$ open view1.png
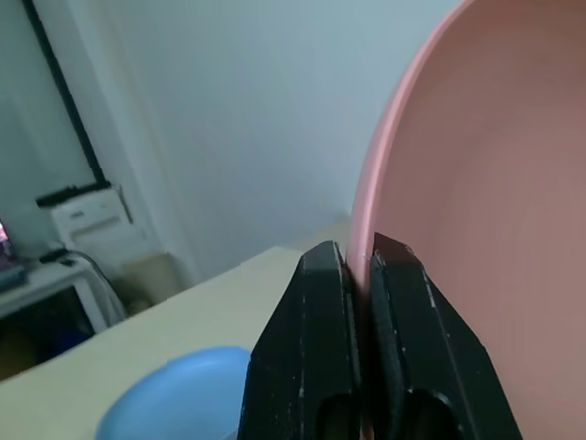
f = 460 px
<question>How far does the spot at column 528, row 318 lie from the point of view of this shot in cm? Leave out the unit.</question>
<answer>13.9</answer>
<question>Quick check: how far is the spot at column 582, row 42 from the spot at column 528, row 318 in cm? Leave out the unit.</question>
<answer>9.1</answer>
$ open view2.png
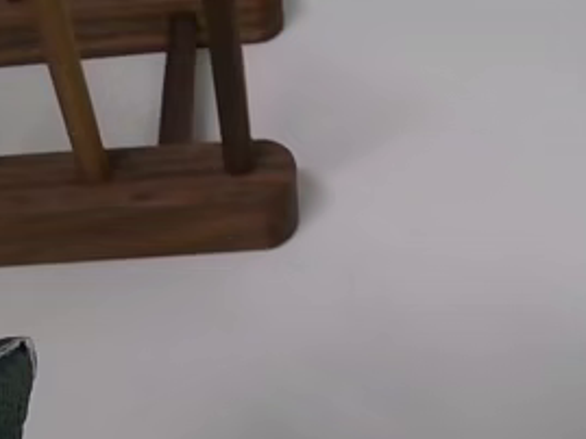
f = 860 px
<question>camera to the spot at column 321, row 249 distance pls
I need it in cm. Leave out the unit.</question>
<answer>22.9</answer>
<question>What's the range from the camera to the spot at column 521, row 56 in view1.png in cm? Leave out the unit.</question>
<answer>13.4</answer>
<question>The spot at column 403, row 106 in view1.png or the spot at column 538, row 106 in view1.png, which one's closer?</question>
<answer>spot at column 403, row 106 in view1.png</answer>
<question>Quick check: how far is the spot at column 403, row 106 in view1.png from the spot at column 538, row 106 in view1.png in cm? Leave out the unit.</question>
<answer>8.2</answer>
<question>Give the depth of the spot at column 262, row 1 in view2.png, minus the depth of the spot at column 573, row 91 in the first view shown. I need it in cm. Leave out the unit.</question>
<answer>14.2</answer>
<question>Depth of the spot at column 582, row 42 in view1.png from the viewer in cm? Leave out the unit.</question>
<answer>14.3</answer>
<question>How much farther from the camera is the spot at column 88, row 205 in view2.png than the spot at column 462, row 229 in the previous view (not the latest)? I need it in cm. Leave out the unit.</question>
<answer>9.3</answer>
